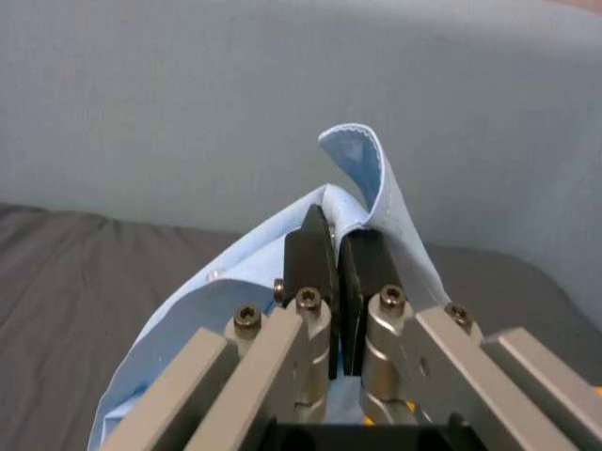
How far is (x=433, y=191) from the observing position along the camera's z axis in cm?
64.1

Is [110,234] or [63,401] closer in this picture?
[63,401]

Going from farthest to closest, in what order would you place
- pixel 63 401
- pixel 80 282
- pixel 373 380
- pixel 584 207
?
pixel 584 207, pixel 80 282, pixel 63 401, pixel 373 380

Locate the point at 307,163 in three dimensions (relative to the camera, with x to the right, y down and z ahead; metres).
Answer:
(0.017, -0.094, 0.598)

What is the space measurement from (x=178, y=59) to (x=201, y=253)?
0.256 metres

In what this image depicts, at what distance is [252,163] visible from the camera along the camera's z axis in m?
0.591

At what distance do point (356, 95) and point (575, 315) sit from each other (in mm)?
547

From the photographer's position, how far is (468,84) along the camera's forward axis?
1.799 ft

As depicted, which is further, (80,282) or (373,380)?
(80,282)

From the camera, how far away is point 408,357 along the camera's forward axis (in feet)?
0.272

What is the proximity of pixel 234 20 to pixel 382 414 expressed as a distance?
1.657ft

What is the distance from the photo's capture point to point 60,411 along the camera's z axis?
351 mm

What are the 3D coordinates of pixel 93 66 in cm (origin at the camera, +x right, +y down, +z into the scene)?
(-34.2, -20.3, 50.1)

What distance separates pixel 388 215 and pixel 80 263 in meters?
0.550

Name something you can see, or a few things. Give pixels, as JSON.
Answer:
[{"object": "shirt", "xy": [362, 189]}]

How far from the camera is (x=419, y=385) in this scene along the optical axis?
7.9 cm

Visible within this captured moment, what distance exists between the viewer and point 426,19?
1.651 feet

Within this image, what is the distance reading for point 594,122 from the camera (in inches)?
23.28
